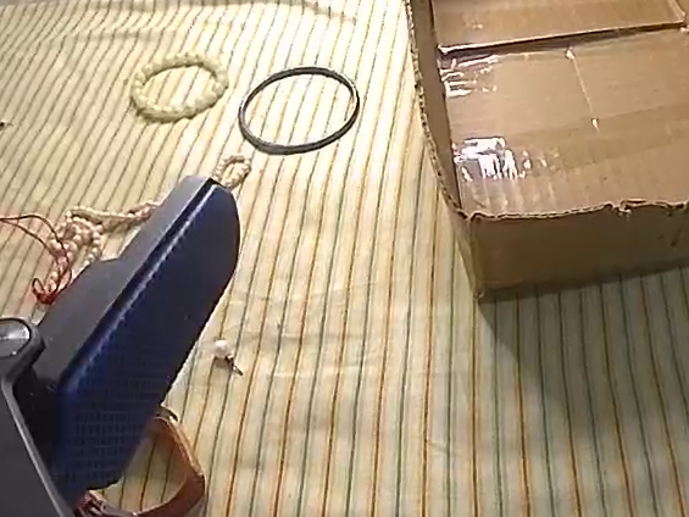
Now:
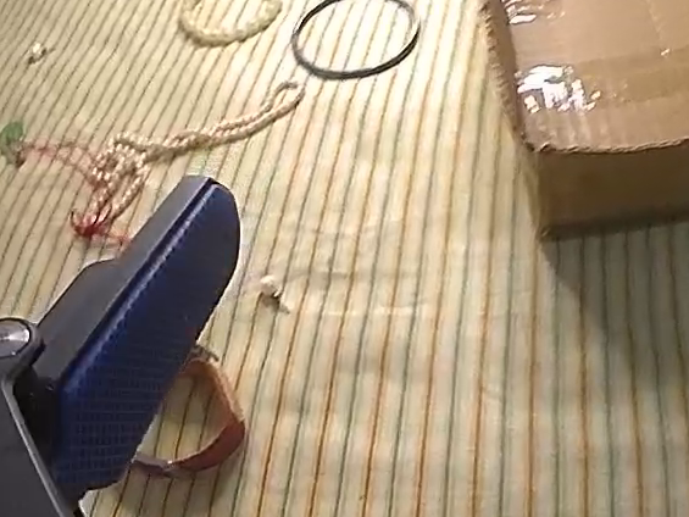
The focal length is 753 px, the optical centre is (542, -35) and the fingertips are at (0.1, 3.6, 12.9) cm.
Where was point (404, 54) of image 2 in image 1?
[345, 129]
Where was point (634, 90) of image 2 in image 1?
[564, 159]
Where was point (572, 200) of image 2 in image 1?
[505, 265]
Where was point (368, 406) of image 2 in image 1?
[320, 461]
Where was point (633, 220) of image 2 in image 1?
[564, 281]
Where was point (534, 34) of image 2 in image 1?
[469, 108]
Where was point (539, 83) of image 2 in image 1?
[474, 154]
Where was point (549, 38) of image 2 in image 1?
[483, 111]
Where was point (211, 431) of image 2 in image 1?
[173, 485]
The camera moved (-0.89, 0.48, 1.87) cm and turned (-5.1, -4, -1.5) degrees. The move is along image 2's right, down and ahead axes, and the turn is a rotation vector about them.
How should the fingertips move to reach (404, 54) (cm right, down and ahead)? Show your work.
Match in image 1: (345, 129)
Lens distortion: small
Without the rotation = (345, 129) rotated by (5.1, 4, 1.5) degrees = (400, 54)
Disparity in x = 400 - 404 = -4 px, too small to triangulate
Depth by eye ≈ 38.0 cm
Right of the camera ≈ -7.1 cm
Down from the camera ≈ 4.6 cm
From the fingertips = (right, down, depth) - fingertips = (-7.1, 4.6, 38.0) - (0.1, 3.6, 12.9) = (-7.2, 1.0, 25.1) cm
Between the fingers? no
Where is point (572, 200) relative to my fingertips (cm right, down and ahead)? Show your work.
Match in image 1: (505, 265)
Lens distortion: too large to triangulate
Depth by eye ≈ 27.4 cm
Right of the camera ≈ 1.1 cm
Down from the camera ≈ 8.9 cm
From the fingertips = (right, down, depth) - fingertips = (1.1, 8.9, 27.4) - (0.1, 3.6, 12.9) = (1.0, 5.3, 14.5) cm
Between the fingers? no
